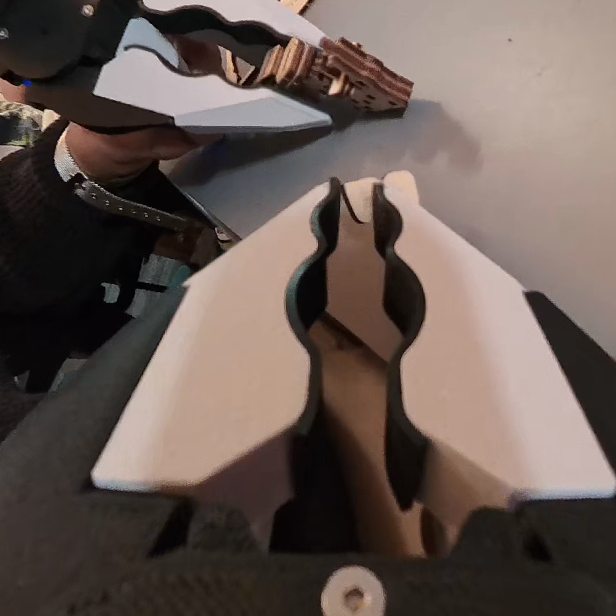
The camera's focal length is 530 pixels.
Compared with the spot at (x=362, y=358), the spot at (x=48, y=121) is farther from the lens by 98.7 centimeters.
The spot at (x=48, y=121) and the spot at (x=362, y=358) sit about 122.9 centimeters from each other.
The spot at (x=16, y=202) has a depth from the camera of 37.0 centimeters.
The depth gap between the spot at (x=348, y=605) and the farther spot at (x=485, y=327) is 2.8 centimeters.
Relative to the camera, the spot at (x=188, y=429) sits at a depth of 7.5 centimeters.
